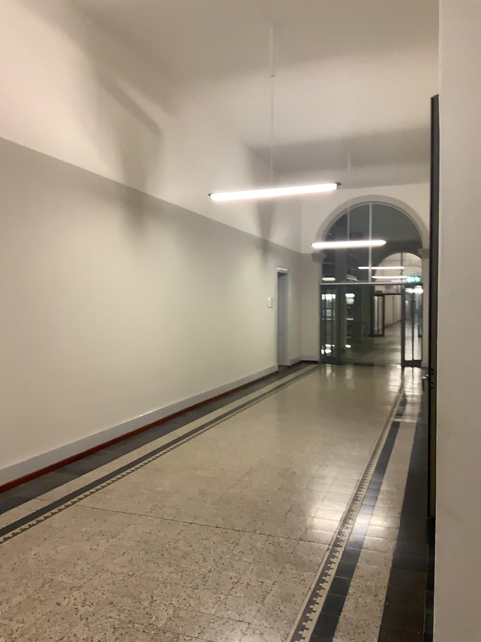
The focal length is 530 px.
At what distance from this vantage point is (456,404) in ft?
4.25

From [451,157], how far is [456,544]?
93 centimetres

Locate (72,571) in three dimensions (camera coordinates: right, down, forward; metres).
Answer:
(-0.97, 1.50, 3.11)

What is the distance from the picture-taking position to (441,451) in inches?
52.0

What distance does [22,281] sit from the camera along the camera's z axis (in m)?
4.77

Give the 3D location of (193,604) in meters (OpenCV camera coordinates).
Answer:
(-0.24, 1.51, 2.78)

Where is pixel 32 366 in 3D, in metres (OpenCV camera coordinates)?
(-1.88, 0.47, 4.86)

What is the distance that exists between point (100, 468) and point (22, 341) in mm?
1377

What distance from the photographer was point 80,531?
3.64 meters

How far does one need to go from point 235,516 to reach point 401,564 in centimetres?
123

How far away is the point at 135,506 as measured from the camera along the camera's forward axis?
409 cm

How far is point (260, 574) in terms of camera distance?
10.1 ft

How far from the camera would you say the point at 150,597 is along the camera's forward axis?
284cm

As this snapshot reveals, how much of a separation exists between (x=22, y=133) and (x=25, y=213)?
29.9 inches

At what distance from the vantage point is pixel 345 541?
3498 mm

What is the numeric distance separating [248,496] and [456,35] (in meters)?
3.72

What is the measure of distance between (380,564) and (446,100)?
278 cm

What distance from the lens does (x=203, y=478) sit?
473 centimetres
